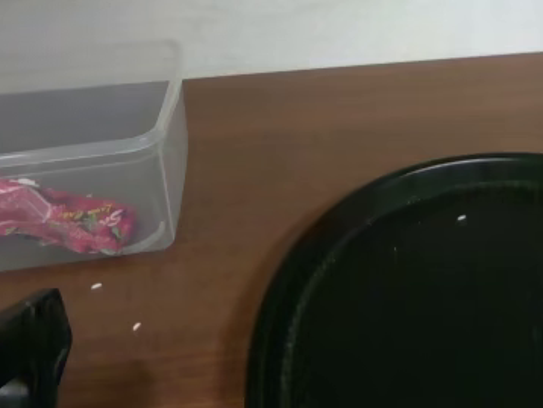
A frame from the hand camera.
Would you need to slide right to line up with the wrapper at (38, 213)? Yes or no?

no

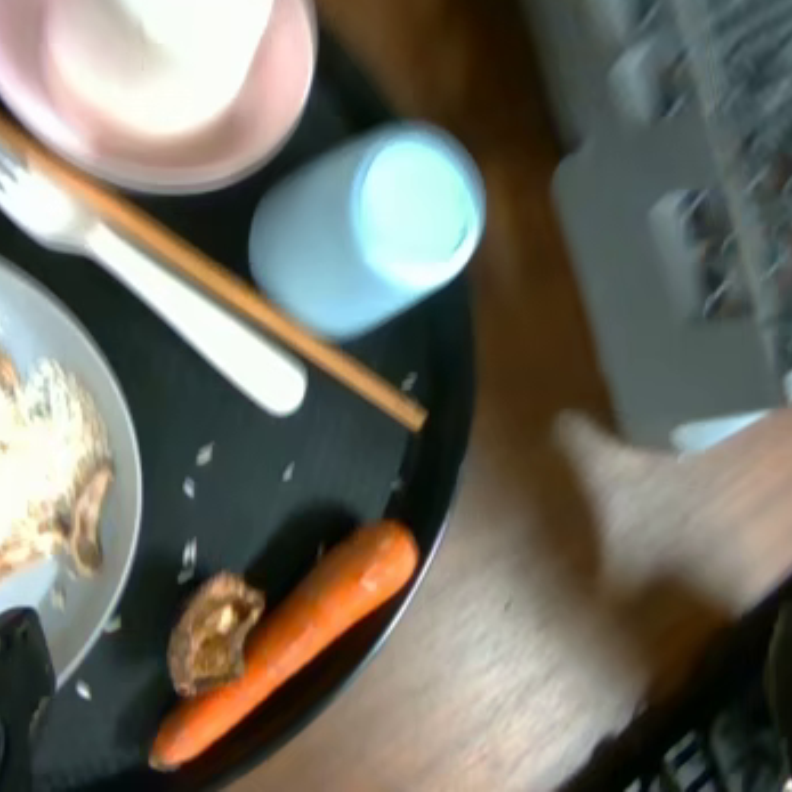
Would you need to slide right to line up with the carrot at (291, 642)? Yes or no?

no

